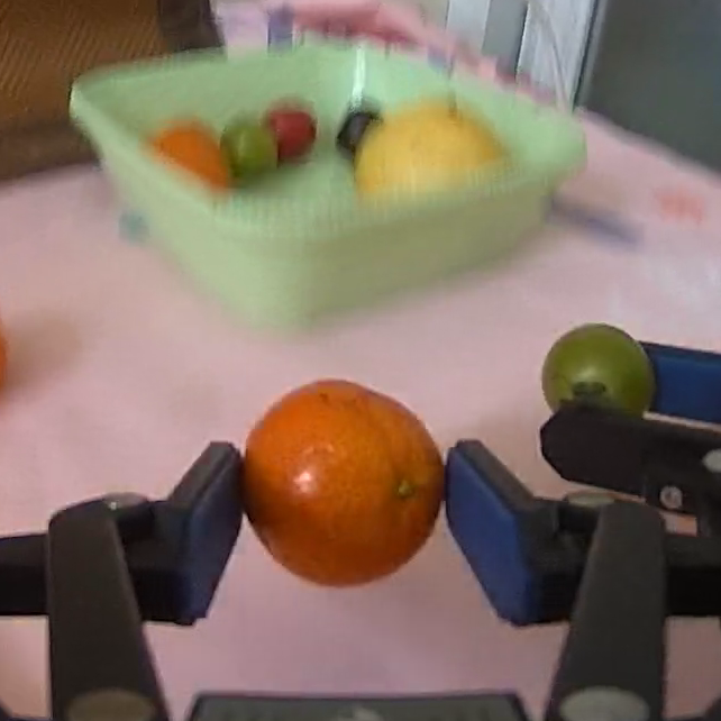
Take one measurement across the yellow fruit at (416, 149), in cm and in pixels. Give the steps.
True span ≈ 5.6 cm
Edges: (353, 166), (490, 130)
Apparent span = √((490 − 353)² + (166 − 130)²) = 142 px
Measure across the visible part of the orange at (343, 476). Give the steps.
True span ≈ 3.7 cm
Edges: (343, 382), (343, 585)
Apparent span = 585 − 382 = 203 px
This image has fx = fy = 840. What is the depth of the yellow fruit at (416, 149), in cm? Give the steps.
Depth = focal length × true span ÷ apparent span = 840 × 5.6 ÷ 142 = 33.1 cm
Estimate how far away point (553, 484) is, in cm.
23.8
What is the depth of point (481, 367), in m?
0.28
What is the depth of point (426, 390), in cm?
27.2
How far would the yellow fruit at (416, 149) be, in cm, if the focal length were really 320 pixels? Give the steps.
Depth = focal length × true span ÷ apparent span = 320 × 5.6 ÷ 142 = 12.6 cm
